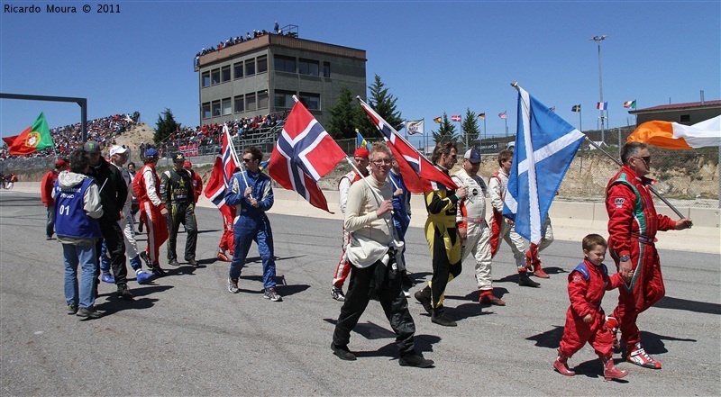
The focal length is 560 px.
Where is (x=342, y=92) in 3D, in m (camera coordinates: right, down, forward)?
(-1.33, -8.04, 42.22)

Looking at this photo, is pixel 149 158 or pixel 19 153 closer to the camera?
pixel 149 158

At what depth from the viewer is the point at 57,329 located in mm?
6035

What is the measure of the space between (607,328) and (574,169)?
21.5 metres

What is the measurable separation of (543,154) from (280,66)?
48.9 metres

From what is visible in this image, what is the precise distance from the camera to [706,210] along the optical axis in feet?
41.0

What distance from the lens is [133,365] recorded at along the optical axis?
4.88 m

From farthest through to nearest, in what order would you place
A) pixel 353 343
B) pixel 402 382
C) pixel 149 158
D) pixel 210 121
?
pixel 210 121 > pixel 149 158 > pixel 353 343 > pixel 402 382

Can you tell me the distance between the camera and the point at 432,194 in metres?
5.98

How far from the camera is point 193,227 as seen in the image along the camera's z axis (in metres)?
9.87

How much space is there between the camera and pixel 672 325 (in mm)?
5980

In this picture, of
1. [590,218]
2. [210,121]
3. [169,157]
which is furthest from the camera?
[210,121]

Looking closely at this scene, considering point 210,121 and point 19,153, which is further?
point 210,121

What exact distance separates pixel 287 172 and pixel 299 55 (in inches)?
1906

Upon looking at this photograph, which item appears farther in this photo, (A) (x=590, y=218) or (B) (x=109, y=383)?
(A) (x=590, y=218)

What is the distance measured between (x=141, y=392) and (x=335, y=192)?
19.3 metres

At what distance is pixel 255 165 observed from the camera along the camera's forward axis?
741 centimetres

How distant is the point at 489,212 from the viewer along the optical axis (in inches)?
619

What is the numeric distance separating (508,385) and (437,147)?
2.88 metres

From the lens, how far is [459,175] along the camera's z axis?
662 cm

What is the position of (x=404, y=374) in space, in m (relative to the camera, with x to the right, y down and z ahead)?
(0.36, 1.46, 4.63)

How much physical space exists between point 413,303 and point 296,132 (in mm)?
2558

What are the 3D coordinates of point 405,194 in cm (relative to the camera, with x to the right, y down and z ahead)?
(64, -5, 801)
